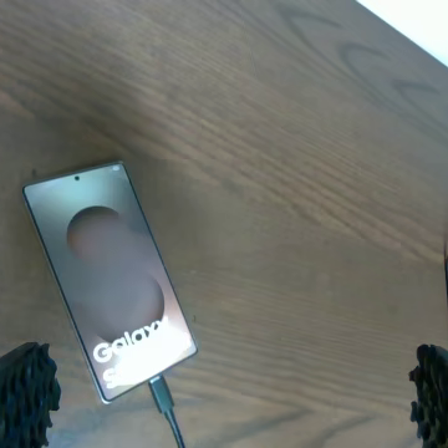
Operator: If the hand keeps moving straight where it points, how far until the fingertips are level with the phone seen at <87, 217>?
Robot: 19.5 centimetres
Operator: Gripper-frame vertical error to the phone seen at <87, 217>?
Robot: Down 5.2 centimetres
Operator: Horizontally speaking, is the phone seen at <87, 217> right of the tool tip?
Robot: No
